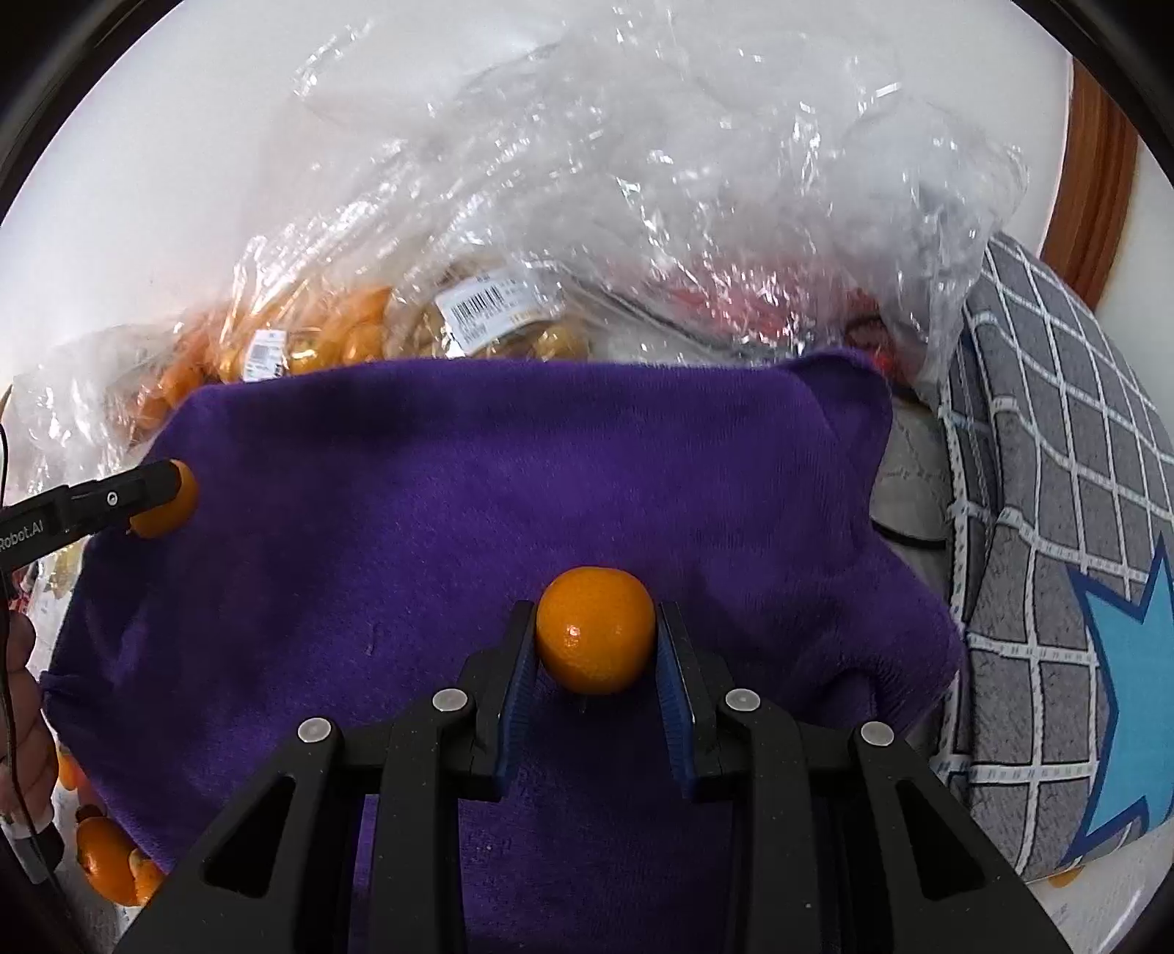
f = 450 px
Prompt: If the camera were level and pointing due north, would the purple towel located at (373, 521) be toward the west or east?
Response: west

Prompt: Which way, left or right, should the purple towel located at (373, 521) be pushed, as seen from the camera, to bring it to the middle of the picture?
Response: right

